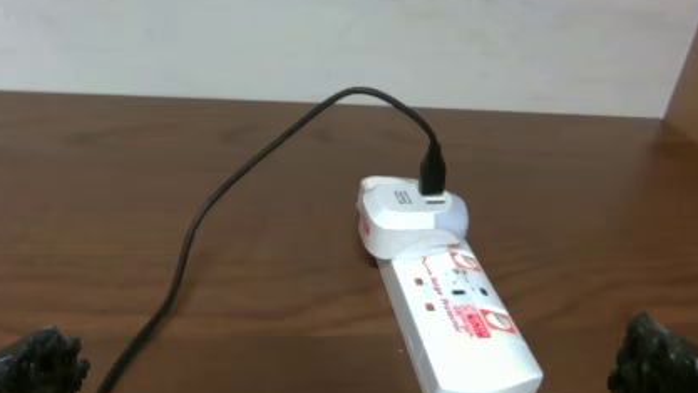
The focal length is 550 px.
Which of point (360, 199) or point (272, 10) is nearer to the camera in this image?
point (360, 199)

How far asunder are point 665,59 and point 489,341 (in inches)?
21.67

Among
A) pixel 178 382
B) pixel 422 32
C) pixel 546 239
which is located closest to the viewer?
pixel 178 382

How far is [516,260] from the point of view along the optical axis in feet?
1.36

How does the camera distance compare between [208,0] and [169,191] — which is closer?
[169,191]

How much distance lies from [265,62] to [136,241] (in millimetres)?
285

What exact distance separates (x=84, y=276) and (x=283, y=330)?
0.444 feet

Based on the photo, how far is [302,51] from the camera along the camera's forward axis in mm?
594

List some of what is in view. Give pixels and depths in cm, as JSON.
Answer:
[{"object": "socket", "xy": [454, 325], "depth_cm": 30.7}, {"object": "adapter", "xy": [414, 216], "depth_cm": 34.9}]

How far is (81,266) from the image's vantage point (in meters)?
0.35

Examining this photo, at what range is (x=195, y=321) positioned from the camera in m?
0.32

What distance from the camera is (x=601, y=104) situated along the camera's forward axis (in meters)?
0.70

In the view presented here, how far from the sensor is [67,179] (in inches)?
17.19

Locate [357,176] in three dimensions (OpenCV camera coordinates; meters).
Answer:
(0.007, -0.018, 0.494)

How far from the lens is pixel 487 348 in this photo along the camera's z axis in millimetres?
296

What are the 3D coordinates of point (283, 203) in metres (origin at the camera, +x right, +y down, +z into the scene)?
(-0.054, 0.005, 0.443)

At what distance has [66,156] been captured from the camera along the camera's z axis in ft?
1.53

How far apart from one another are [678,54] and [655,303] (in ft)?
1.39
